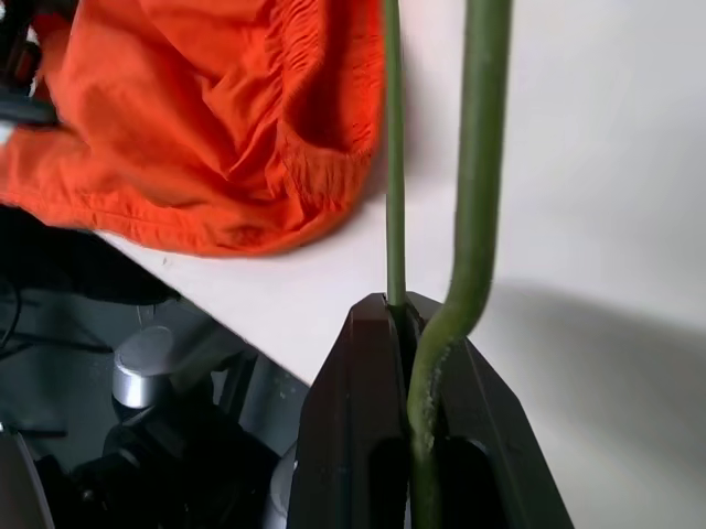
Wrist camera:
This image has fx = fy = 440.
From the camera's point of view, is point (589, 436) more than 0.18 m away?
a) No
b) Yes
a) No
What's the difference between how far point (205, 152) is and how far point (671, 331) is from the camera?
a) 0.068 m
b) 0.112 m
a) 0.068 m
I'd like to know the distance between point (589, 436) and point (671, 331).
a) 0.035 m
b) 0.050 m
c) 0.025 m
a) 0.035 m
